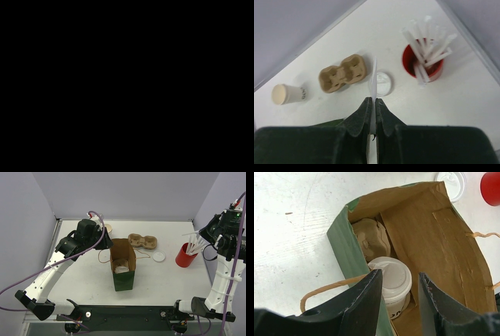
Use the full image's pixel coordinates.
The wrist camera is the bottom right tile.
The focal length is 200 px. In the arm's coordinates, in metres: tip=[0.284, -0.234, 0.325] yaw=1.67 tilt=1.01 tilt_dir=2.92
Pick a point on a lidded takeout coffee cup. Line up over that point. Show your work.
Lidded takeout coffee cup: pixel (391, 279)
Spot straight below the gripper: (340, 265)
Error right in the image ≈ 0.072 m
Error up in the image ≈ -0.020 m
Image right, in the arm's axes = (cos(yaw), sin(yaw)) = (cos(1.67), sin(1.67)) = (-0.099, 0.995)
Image up, in the arm's axes = (-sin(yaw), cos(yaw)) = (-0.995, -0.099)
Move = error right × image right + error up × image up = 0.072 × (-0.099, 0.995) + (-0.020) × (-0.995, -0.099) = (0.013, 0.074) m
Goal = tip + move = (0.284, -0.234) + (0.013, 0.074) = (0.297, -0.160) m
Distance to move = √(0.013² + 0.074²) = 0.075 m
Lined up to begin with (within 0.02 m)? 0.075 ≥ 0.02, so no
